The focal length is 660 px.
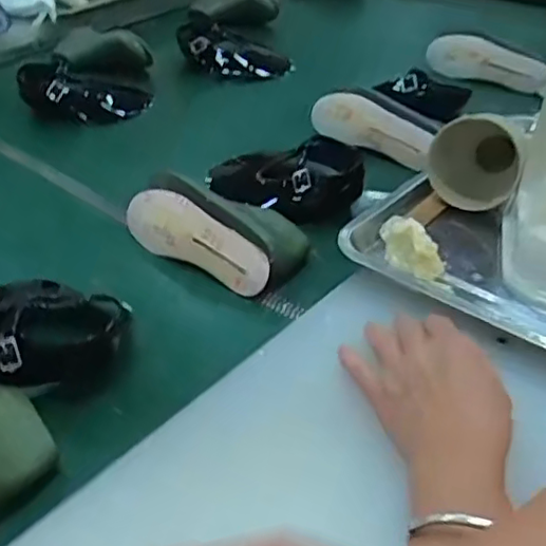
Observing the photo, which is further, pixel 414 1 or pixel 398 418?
pixel 414 1

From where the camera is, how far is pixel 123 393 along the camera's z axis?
1.772 feet

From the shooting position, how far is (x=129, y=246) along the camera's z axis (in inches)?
27.78

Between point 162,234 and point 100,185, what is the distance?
37.9cm

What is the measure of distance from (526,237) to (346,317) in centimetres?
16.1

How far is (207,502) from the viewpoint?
444 mm

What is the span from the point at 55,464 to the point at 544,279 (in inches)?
16.01

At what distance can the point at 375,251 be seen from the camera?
64.2 cm

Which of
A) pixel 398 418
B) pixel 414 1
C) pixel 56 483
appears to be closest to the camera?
pixel 398 418

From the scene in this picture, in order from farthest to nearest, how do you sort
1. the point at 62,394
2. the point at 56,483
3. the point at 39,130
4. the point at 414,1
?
1. the point at 414,1
2. the point at 39,130
3. the point at 62,394
4. the point at 56,483

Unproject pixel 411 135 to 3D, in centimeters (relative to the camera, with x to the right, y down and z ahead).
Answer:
(17.6, -17.6, 86.0)

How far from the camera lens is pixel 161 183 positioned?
2.318 ft

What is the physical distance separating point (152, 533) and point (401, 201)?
414 mm

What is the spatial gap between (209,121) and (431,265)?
579 mm

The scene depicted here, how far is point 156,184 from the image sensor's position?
2.333 feet

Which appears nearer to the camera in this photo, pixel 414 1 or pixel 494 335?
pixel 494 335

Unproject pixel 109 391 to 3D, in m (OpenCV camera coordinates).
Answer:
(-0.135, 0.098, 0.535)

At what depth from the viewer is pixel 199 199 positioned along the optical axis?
0.67 metres

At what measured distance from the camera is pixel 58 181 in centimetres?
81.5

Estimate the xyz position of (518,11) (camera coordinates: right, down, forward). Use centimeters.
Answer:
(48.0, -51.6, 133.4)

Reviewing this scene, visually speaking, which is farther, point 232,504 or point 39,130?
point 39,130

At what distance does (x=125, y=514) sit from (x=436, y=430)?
20.0cm

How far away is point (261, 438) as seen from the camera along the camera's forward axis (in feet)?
1.59
